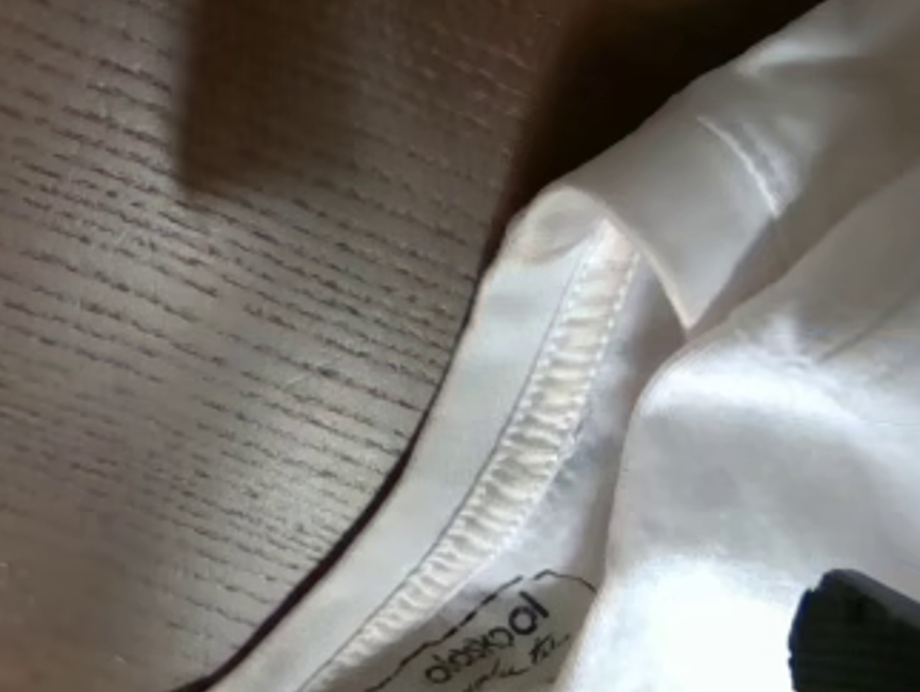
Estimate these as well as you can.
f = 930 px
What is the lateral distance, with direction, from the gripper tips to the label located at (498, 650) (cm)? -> Right: 2.6cm
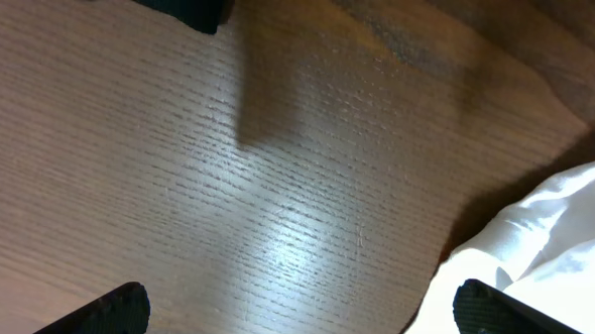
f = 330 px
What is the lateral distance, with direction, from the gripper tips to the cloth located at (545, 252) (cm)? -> Right: 11.6cm
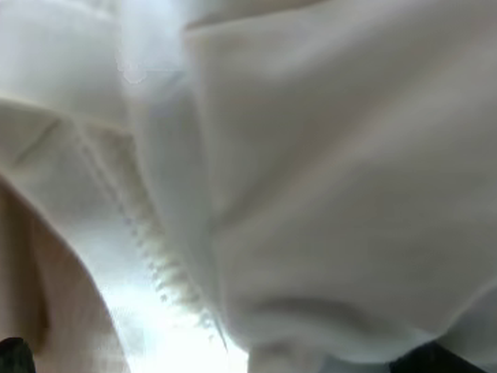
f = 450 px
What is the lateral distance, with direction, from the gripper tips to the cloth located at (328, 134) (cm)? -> Right: 2.2cm
